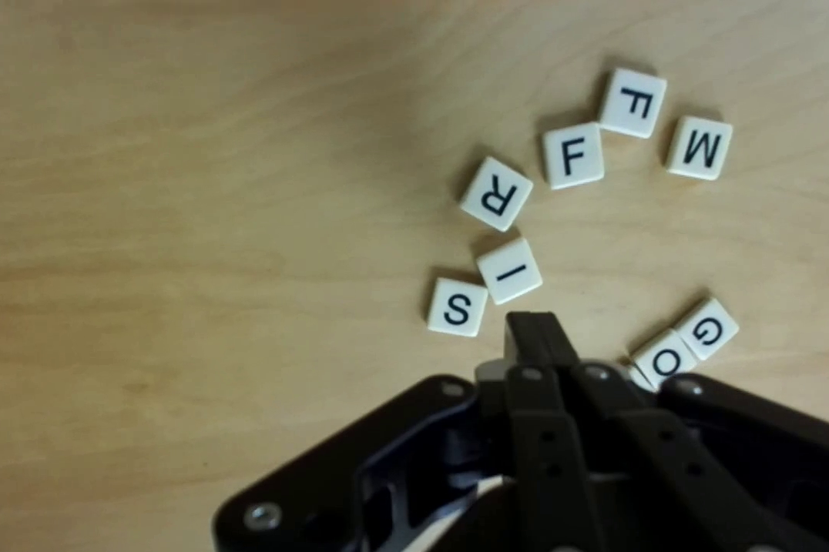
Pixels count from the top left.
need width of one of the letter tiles My estimate is 1.9cm.
